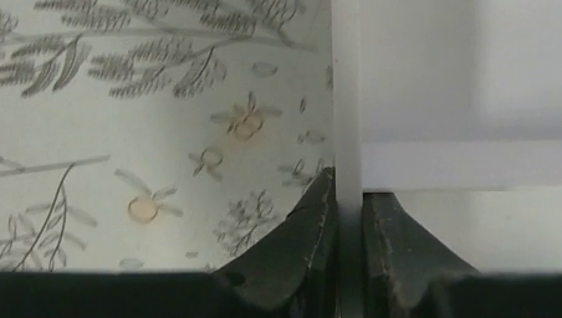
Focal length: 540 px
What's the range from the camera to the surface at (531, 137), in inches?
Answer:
It's roughly 5.6 inches from the lens.
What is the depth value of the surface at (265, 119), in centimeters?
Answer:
Its depth is about 15.4 centimeters.
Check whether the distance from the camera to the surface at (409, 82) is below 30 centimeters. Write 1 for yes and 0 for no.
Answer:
1
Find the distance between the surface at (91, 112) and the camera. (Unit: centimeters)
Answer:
16.1 centimeters or so.
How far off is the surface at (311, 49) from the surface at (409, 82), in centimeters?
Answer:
Estimated: 2.9 centimeters.
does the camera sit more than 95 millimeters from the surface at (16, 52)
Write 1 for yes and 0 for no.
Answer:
1
